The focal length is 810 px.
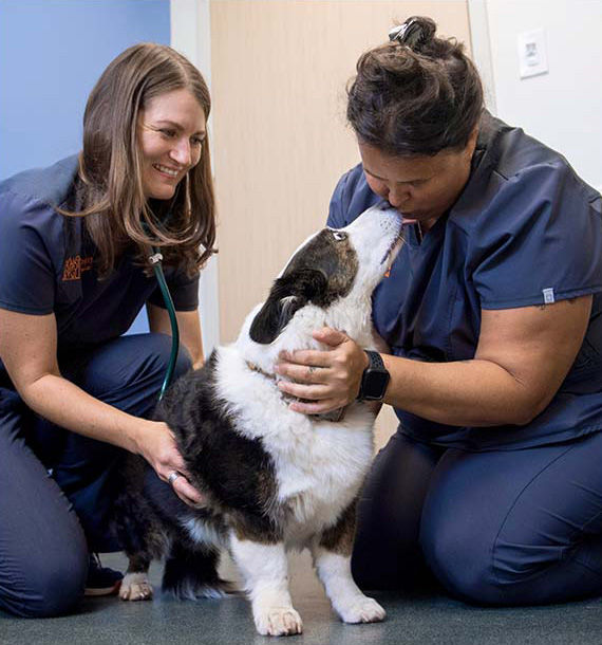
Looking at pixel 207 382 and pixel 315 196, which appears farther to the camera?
pixel 315 196

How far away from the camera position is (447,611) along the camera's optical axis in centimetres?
150

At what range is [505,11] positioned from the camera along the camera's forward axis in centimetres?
272

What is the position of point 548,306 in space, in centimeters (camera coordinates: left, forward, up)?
(-45, 147, 3)

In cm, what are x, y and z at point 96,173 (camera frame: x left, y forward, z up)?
(44, 175, 32)

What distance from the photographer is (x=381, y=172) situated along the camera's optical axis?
1.53 metres

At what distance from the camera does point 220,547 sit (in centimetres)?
170

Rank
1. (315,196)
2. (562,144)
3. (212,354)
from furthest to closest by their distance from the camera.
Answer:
1. (315,196)
2. (562,144)
3. (212,354)

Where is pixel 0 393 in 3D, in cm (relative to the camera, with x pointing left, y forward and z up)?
(69, 185, -16)

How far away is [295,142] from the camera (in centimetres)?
347

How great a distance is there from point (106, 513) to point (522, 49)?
1950 millimetres

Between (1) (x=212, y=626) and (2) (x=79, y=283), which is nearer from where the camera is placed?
(1) (x=212, y=626)

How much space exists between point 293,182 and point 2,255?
1970 millimetres

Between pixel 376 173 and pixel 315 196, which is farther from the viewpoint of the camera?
pixel 315 196

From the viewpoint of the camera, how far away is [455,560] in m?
1.54

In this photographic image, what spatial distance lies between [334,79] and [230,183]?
695 mm

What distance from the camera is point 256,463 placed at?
57.3 inches

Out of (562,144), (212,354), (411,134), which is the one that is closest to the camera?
(411,134)

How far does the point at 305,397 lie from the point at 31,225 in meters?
0.68

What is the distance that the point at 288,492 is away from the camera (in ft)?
4.73

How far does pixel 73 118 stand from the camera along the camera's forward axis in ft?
10.8

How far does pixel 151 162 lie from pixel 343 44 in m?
1.76

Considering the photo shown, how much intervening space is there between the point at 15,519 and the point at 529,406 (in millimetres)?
1051
